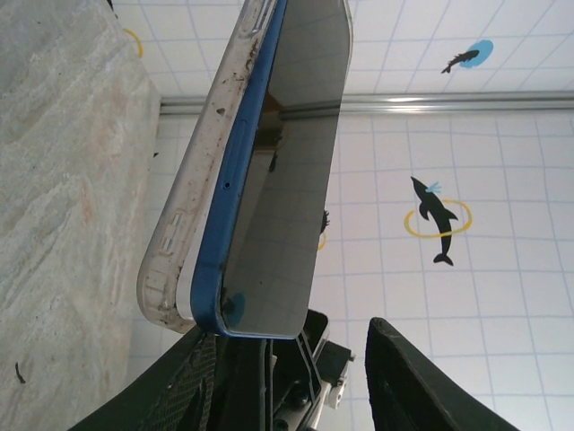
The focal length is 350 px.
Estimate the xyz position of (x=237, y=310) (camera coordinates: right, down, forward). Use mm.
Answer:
(-13, 24, 92)

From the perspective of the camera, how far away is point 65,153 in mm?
408

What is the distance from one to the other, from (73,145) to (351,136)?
524 millimetres

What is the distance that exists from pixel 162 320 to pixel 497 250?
0.74 meters

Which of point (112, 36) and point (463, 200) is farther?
point (463, 200)

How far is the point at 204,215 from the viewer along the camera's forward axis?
87mm

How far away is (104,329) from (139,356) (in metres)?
0.17

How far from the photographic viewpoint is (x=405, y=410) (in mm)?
67

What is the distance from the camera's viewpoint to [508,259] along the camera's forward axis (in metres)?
0.67

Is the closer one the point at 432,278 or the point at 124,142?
the point at 124,142

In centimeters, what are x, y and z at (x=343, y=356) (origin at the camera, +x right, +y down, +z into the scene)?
(3.6, 8.6, 21.7)

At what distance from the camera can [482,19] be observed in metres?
0.57

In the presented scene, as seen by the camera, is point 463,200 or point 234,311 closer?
point 234,311

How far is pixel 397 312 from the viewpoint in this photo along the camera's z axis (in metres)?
0.65

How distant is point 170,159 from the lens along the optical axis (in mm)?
745

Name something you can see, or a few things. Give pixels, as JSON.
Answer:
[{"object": "phone", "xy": [287, 180]}]

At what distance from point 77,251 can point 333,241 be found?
1.431 feet

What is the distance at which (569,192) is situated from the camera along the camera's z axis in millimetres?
711
